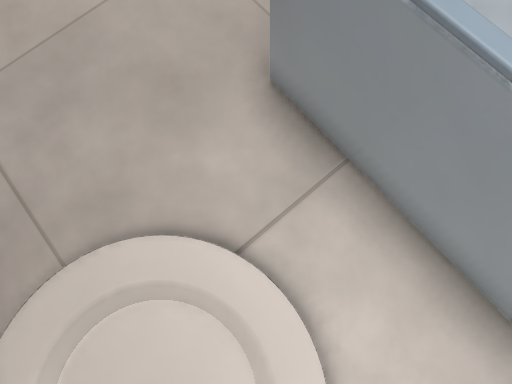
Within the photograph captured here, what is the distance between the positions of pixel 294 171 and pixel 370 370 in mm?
170

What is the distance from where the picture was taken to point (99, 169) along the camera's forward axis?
301mm

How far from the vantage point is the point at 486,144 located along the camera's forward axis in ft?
0.52

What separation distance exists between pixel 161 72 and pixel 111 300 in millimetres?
217

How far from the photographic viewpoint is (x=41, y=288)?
258 mm

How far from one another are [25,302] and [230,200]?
18.0 centimetres

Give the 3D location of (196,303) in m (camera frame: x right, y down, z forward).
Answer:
(-0.048, 0.089, 0.260)

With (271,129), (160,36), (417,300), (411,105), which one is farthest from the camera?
(160,36)

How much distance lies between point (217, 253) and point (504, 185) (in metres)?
0.19

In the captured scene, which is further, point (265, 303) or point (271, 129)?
point (271, 129)

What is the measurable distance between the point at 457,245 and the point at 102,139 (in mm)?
315

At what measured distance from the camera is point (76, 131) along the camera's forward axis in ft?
1.02

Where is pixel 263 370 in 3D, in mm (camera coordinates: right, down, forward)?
(6, 133, 242)

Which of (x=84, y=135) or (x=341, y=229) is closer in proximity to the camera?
(x=341, y=229)

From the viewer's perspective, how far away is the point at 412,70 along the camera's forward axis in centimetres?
16.4

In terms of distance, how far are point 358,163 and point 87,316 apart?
0.26 meters

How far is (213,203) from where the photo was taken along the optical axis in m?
0.29

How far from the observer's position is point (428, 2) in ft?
0.44

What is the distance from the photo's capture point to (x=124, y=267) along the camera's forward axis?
261 mm

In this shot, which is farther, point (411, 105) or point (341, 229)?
point (341, 229)

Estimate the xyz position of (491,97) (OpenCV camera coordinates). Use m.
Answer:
(0.101, -0.040, 0.139)

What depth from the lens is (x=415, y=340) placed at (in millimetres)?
254

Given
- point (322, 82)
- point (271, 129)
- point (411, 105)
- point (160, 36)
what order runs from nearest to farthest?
point (411, 105)
point (322, 82)
point (271, 129)
point (160, 36)
